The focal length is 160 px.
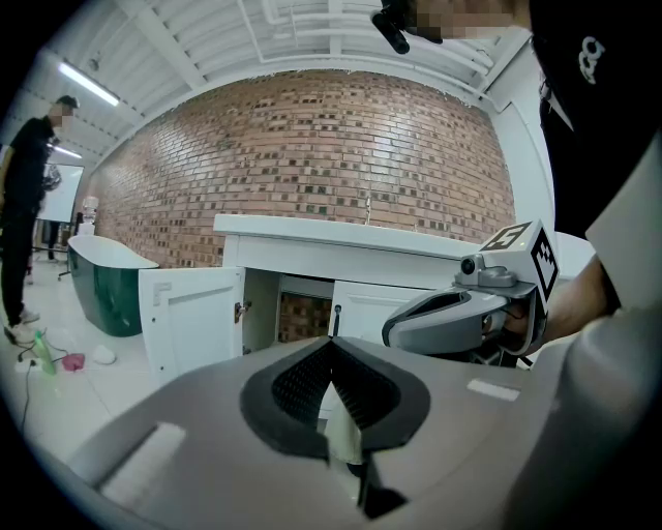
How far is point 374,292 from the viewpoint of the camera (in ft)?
1.33

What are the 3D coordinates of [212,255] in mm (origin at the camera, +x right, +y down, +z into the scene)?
(-805, -48, 901)

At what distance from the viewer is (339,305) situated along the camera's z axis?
0.41 metres

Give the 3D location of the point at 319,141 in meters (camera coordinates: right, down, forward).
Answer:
(-0.087, -0.812, 0.890)

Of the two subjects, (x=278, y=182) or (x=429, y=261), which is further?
(x=278, y=182)

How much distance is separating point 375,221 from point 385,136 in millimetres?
650

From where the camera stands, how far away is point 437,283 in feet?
1.30

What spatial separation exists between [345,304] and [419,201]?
0.86 m

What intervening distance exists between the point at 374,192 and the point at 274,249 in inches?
29.27

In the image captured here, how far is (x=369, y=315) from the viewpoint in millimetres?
407

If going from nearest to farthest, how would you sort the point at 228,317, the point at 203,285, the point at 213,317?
the point at 203,285, the point at 213,317, the point at 228,317

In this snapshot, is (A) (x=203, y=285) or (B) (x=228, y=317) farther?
(B) (x=228, y=317)

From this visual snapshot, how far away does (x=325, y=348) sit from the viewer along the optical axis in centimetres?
9.8

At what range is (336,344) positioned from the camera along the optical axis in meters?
0.10

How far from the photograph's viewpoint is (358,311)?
408 mm

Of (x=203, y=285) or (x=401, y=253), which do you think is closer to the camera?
(x=203, y=285)

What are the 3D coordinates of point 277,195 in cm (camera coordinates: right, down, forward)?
(-33.6, -41.6, 89.3)

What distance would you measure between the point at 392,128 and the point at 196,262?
170.7 centimetres

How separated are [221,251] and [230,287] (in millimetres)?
694

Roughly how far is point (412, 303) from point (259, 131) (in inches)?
55.31

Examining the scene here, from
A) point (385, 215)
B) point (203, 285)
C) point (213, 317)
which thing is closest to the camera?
point (203, 285)

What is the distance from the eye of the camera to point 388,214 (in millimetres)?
884

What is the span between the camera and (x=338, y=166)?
888 millimetres
